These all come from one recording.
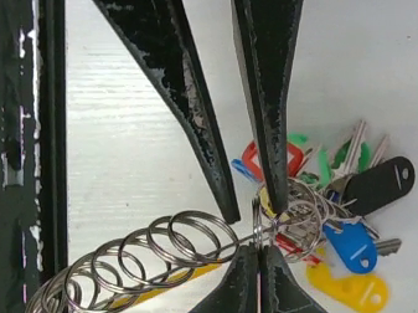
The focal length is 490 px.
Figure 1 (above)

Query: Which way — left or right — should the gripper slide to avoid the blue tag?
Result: left
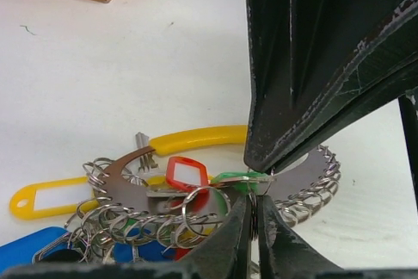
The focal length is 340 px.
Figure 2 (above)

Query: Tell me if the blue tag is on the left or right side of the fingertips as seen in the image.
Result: left
